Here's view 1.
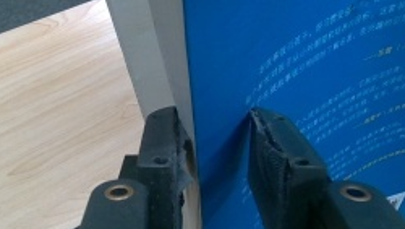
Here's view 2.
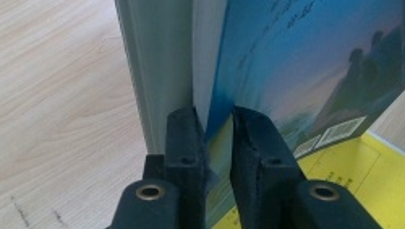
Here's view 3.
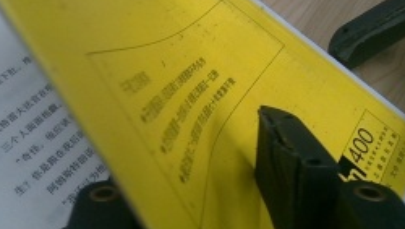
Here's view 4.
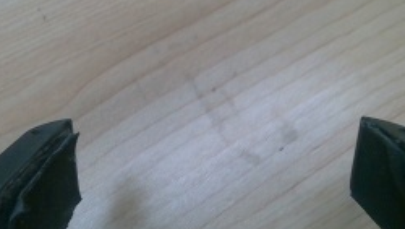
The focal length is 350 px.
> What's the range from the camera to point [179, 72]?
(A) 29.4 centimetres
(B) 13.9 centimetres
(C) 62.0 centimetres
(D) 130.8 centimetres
B
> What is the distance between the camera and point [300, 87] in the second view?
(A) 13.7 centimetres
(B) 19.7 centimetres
A
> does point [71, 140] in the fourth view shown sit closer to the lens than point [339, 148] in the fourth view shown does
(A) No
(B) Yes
B
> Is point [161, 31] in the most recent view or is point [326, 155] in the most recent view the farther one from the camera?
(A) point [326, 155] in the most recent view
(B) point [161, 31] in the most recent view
B
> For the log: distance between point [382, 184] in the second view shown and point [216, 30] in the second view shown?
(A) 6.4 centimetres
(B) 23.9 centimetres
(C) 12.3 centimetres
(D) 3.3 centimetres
B
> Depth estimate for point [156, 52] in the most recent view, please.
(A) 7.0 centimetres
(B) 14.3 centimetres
B
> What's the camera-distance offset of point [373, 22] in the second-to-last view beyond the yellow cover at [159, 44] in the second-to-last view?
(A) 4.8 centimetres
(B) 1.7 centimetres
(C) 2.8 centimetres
A
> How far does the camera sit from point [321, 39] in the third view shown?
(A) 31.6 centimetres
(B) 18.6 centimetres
B
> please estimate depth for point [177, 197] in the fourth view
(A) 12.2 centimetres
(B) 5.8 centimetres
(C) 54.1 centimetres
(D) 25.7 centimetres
A
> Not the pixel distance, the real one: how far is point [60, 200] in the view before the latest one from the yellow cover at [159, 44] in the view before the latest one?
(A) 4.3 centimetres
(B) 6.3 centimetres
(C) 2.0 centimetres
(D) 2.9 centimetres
B
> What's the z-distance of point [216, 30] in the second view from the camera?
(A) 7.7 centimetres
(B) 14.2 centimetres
A
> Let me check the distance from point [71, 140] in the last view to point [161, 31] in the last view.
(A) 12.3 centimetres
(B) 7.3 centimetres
B
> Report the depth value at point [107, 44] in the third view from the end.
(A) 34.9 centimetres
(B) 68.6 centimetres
A
